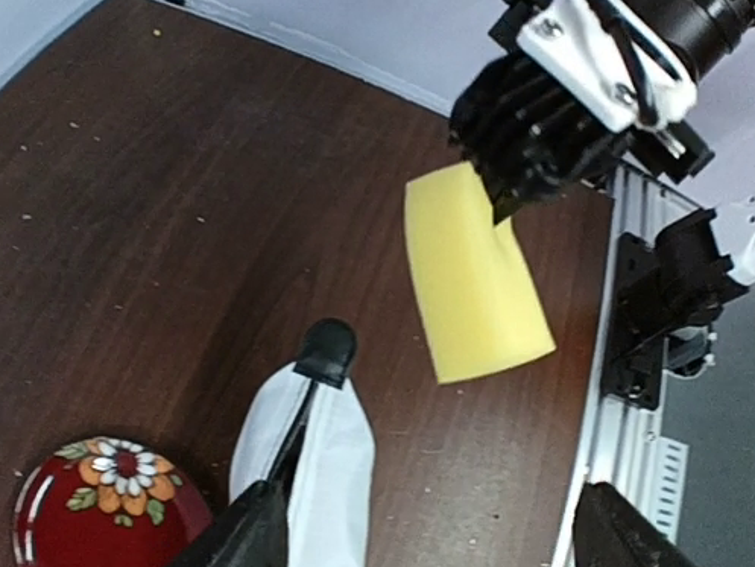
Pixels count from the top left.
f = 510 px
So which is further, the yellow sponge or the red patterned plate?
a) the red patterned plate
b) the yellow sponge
a
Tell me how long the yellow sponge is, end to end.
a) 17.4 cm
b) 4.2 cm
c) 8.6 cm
c
